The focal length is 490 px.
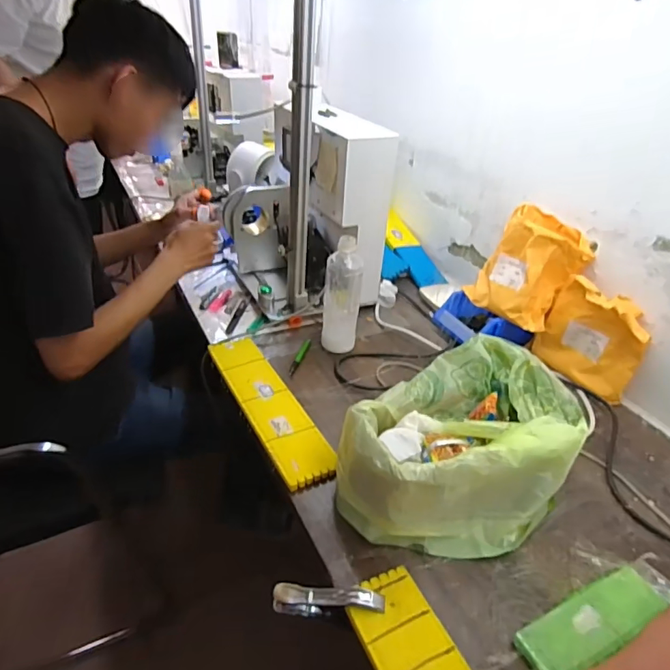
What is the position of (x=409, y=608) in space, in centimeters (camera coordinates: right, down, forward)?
(7.8, 28.5, 49.8)

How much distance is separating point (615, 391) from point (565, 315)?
0.496 feet

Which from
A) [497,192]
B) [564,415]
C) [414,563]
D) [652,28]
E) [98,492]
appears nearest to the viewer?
[414,563]

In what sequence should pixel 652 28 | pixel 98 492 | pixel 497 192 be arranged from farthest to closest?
pixel 497 192, pixel 98 492, pixel 652 28

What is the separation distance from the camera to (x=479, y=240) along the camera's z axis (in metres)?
1.07

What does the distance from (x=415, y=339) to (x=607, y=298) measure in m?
0.33

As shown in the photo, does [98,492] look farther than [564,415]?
Yes

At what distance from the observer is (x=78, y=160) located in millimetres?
1462

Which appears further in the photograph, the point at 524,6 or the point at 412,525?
the point at 524,6

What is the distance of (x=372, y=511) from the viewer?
0.56 metres

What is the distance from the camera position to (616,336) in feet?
2.60

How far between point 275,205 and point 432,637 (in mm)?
843

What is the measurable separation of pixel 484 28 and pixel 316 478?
2.980 ft

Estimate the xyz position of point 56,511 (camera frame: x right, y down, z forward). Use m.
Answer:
(-0.471, 0.300, 0.808)

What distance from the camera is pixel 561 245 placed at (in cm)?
83.0

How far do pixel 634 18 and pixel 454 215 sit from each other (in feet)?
1.56

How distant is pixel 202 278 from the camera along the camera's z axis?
1117 mm

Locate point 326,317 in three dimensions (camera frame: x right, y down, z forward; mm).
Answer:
(-16, -30, 891)

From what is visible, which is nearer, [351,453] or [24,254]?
[351,453]

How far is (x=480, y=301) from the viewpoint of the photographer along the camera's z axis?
3.053ft

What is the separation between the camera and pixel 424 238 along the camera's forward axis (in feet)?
4.05

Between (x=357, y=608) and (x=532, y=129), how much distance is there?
85.9 centimetres

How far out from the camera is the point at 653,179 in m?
0.74
